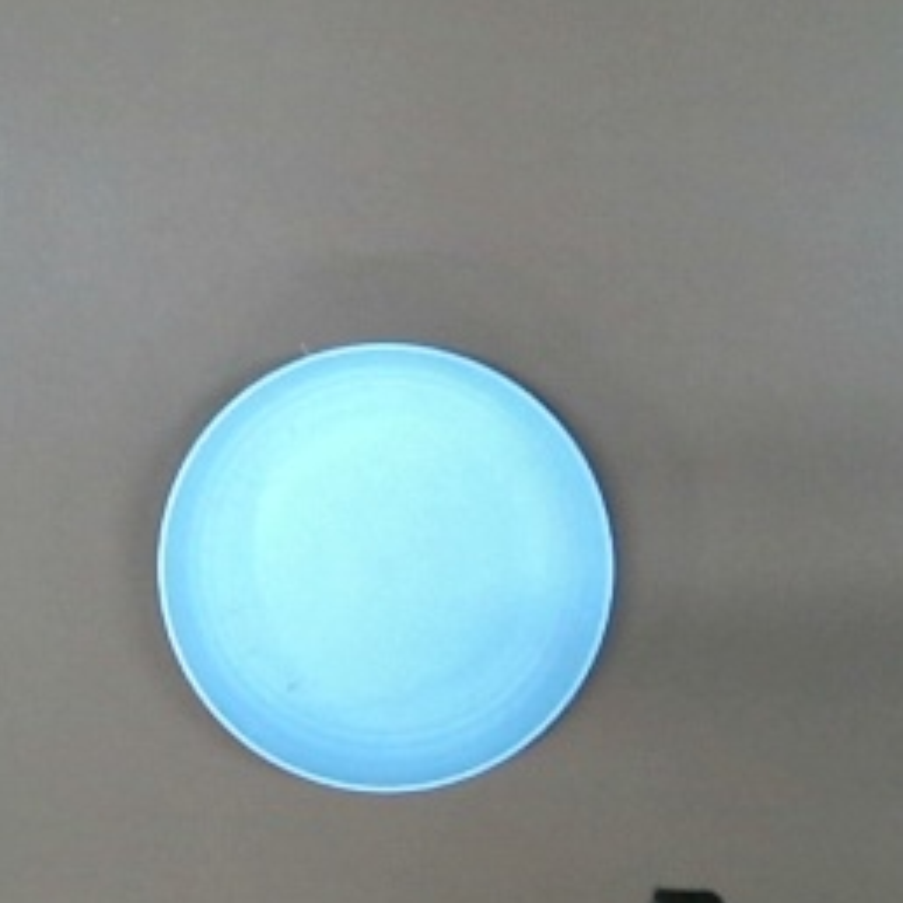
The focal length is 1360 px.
How wide is the blue plate, so I know how far to open the claw?
(a) 11.9cm
(b) 19.8cm
b
